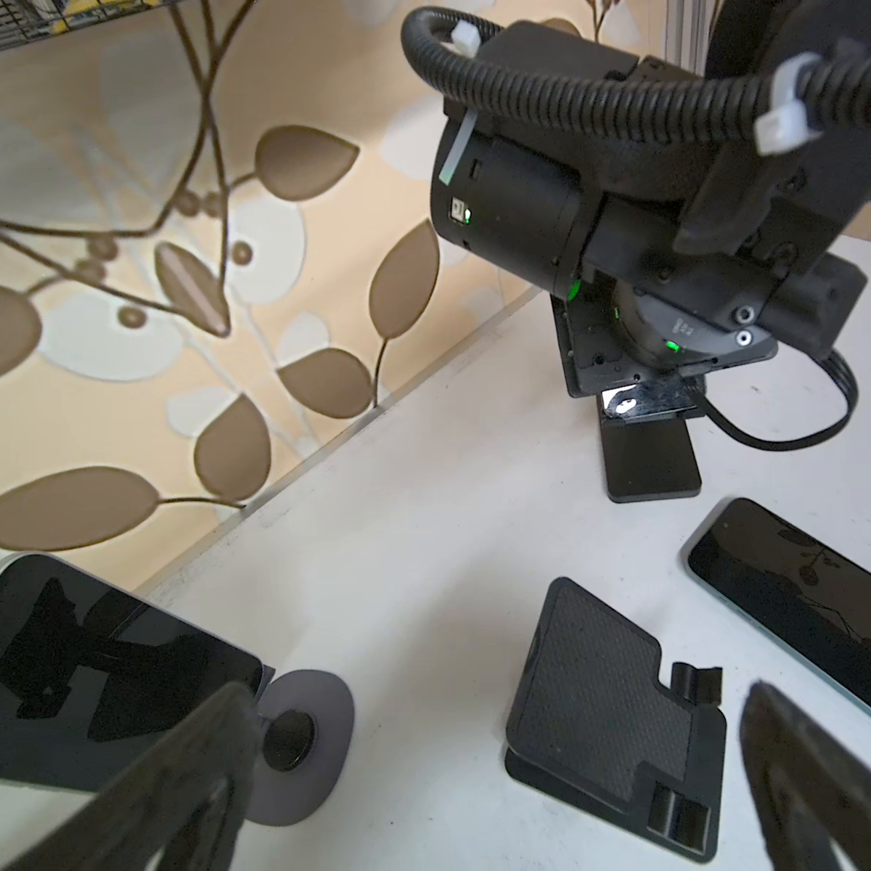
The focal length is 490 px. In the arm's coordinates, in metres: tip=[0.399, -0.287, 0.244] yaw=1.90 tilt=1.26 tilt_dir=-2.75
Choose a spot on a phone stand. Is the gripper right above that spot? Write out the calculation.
Phone stand: at (615, 742)
Spot straight below the gripper: (584, 864)
Error right in the image ≈ 0.023 m
Error up in the image ≈ 0.028 m
Image right, in the arm's axes = (cos(yaw), sin(yaw)) = (cos(1.90), sin(1.90)) = (-0.323, 0.946)
Image up, in the arm's axes = (-sin(yaw), cos(yaw)) = (-0.946, -0.323)
Move = error right · image right + error up · image up = 0.023 · (-0.323, 0.946) + 0.028 · (-0.946, -0.323) = (-0.034, 0.013) m
Target = tip + move = (0.399, -0.287) + (-0.034, 0.013) = (0.365, -0.274) m
Distance to move = √((-0.034)² + 0.013²) = 0.036 m
Lined up (within 0.02 m)? 0.036 ≥ 0.02, so no
